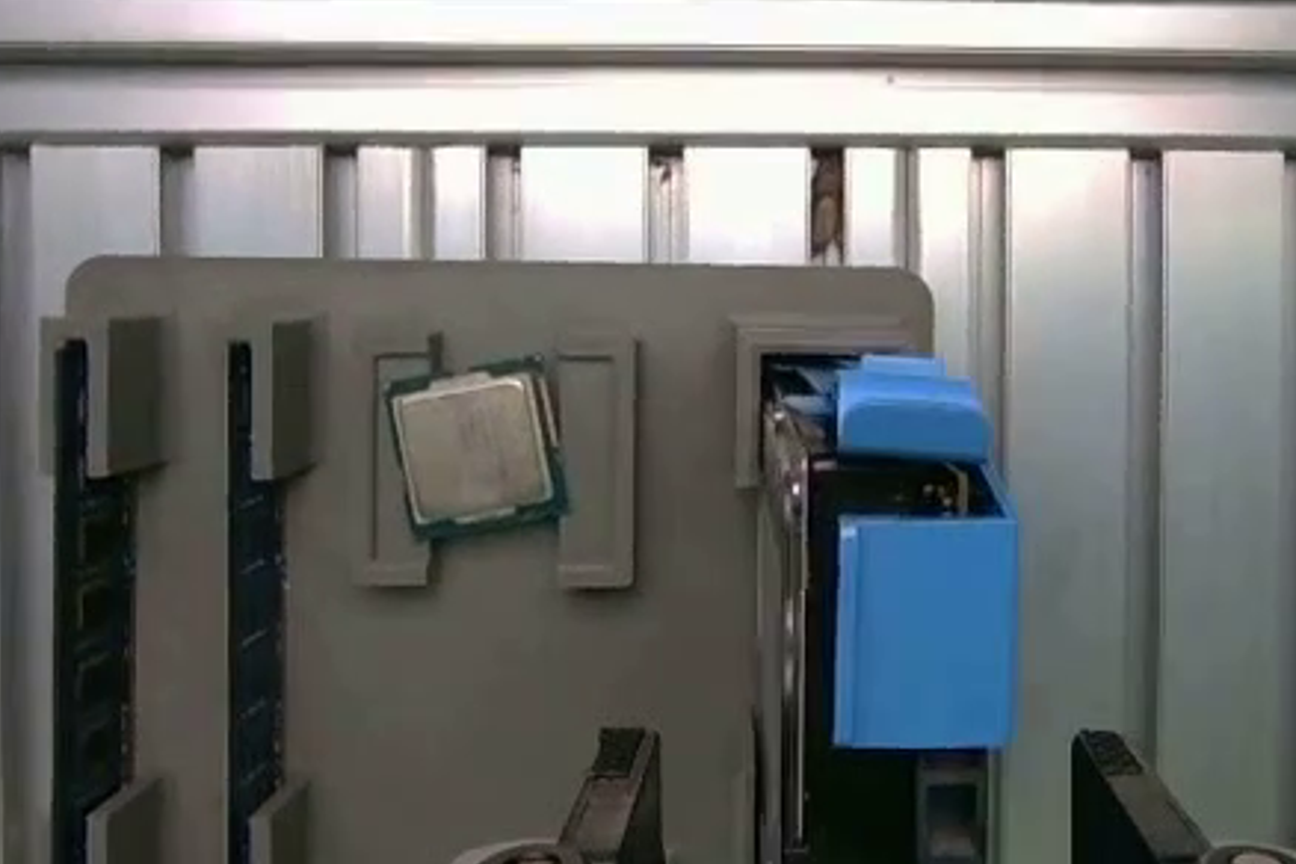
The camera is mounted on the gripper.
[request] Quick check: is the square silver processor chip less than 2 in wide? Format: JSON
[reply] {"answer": true}
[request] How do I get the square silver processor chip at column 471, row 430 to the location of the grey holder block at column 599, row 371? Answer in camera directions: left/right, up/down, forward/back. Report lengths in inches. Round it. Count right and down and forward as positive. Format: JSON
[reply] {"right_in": 1, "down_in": -1, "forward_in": 0}
